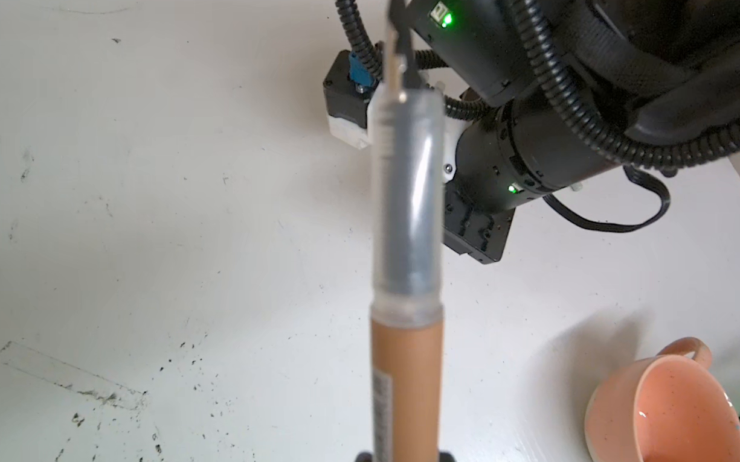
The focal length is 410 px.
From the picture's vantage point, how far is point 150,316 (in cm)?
29.2

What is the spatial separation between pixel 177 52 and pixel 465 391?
0.367m

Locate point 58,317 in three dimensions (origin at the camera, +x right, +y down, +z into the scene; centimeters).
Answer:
(-20.0, 5.3, 27.9)

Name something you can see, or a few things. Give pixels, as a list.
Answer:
- tan-brown pen (407, 324)

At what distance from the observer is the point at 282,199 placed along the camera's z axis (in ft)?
1.142

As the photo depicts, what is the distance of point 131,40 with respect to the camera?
1.198ft

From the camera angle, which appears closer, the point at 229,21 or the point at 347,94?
the point at 347,94

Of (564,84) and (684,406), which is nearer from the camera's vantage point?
(564,84)

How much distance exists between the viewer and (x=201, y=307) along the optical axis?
11.89 inches

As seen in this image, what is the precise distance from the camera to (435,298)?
0.060 m

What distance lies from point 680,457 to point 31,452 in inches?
18.87

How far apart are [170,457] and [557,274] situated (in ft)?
1.171

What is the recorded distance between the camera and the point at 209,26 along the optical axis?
390 mm

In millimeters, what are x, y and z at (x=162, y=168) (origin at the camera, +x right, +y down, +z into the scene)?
(-159, -45, 332)

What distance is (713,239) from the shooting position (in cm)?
47.8

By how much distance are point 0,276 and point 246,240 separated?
14.8cm

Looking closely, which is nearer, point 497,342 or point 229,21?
point 497,342

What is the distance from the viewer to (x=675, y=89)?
0.134 meters
